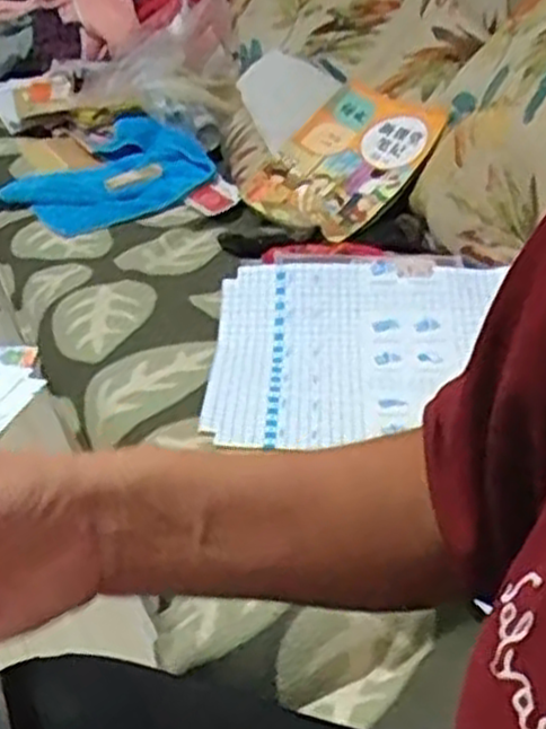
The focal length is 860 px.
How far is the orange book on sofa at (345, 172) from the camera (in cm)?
123.0
